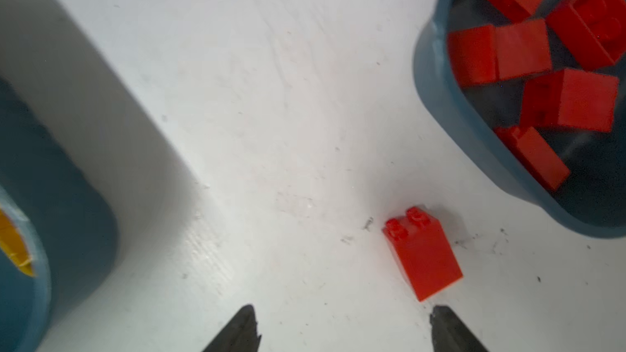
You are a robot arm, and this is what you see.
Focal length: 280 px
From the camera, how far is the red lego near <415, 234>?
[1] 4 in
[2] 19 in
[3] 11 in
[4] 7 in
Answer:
[4] 7 in
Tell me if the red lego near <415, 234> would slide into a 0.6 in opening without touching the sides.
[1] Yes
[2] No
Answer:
[2] No
